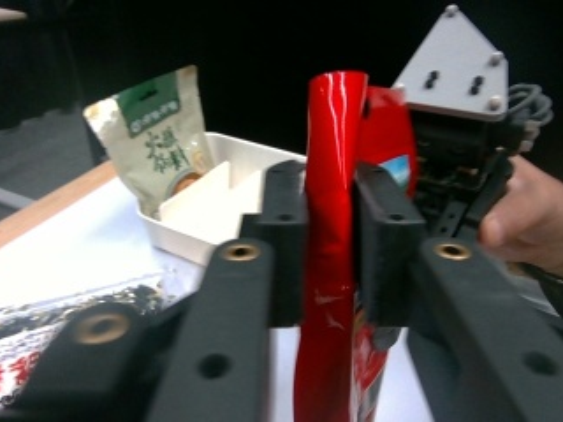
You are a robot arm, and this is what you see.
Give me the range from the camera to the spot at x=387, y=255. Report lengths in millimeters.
It's 80mm away.
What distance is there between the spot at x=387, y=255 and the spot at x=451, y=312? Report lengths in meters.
Close to 0.021m.
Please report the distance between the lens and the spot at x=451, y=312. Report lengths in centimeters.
Depth: 6.0cm.
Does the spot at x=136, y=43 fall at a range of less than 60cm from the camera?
Nope.
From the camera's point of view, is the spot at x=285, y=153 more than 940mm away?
Nope.
